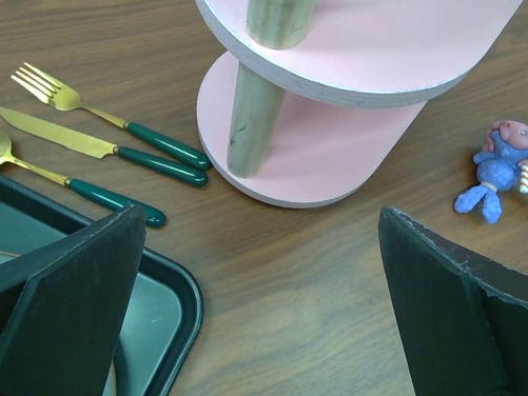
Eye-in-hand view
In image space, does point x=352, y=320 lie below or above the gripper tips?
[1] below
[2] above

1

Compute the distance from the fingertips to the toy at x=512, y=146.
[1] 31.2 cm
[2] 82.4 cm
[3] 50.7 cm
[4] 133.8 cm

1

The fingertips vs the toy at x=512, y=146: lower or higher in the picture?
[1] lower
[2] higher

1

